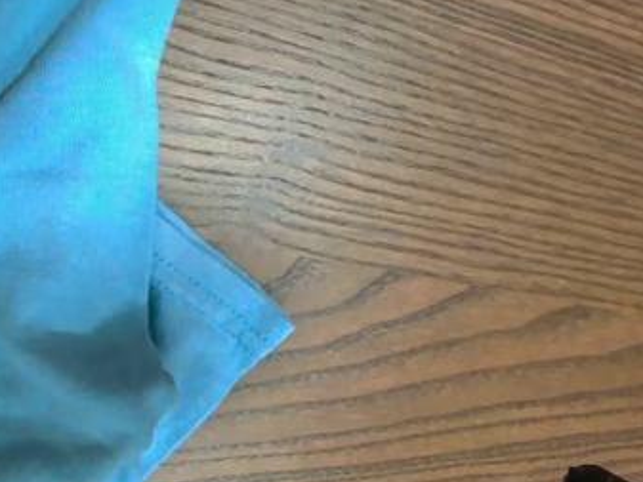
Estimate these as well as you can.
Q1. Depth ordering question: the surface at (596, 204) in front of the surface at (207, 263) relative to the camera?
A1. no

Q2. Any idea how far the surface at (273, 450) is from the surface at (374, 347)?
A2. About 4.8 cm apart.

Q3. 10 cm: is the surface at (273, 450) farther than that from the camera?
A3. yes

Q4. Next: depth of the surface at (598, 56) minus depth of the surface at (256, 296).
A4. Estimated 3.7 cm.

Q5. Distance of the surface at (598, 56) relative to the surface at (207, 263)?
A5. Roughly 15.4 cm in a straight line.

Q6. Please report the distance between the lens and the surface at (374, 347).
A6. About 21.1 cm.

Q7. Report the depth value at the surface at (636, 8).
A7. 22.8 cm, roughly.

